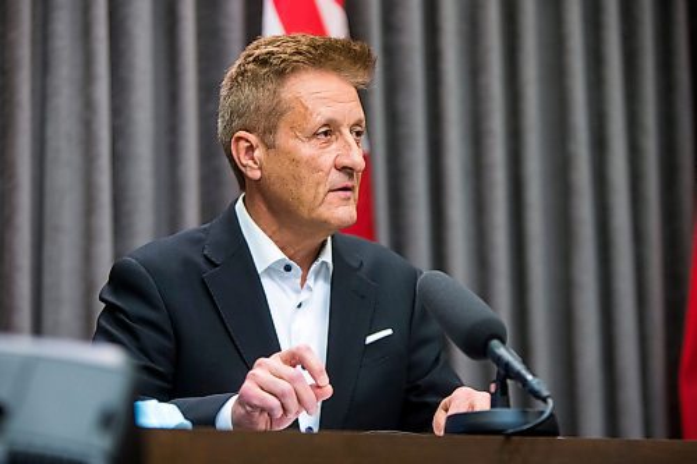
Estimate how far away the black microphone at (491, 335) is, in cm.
289.3
